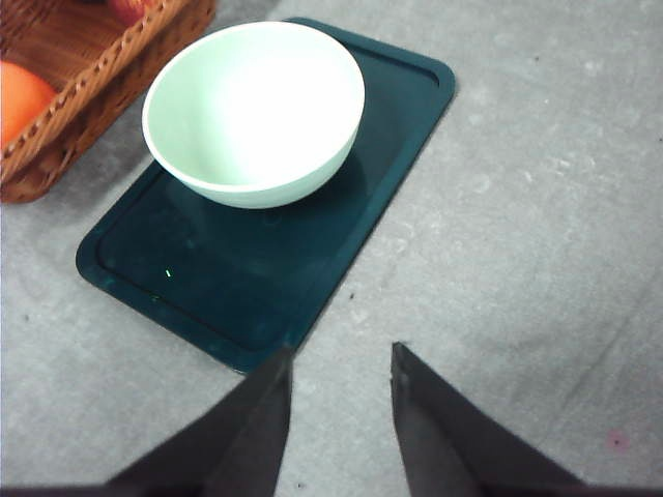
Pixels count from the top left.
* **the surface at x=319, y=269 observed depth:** 29.3cm
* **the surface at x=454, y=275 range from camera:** 28.8cm
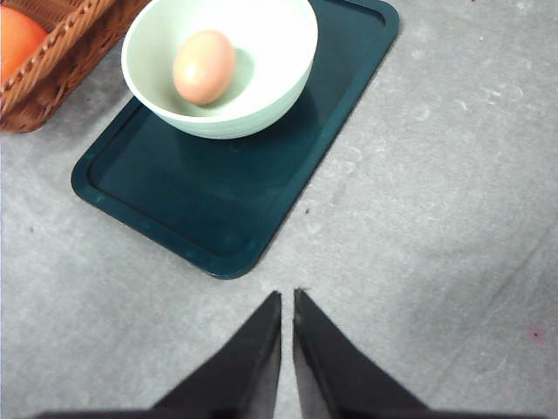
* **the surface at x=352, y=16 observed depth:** 34.1cm
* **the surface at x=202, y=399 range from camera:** 6.9cm
